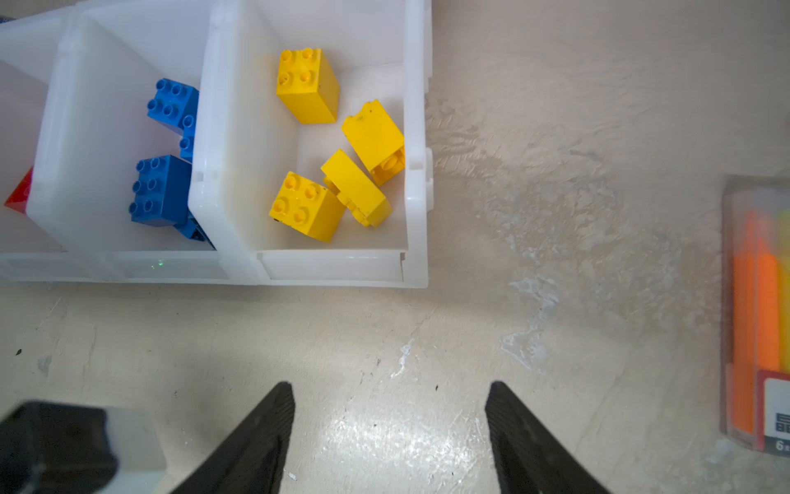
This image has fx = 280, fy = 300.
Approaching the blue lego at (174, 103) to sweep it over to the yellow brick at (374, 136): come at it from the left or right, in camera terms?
left
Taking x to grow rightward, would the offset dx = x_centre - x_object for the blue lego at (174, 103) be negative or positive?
positive
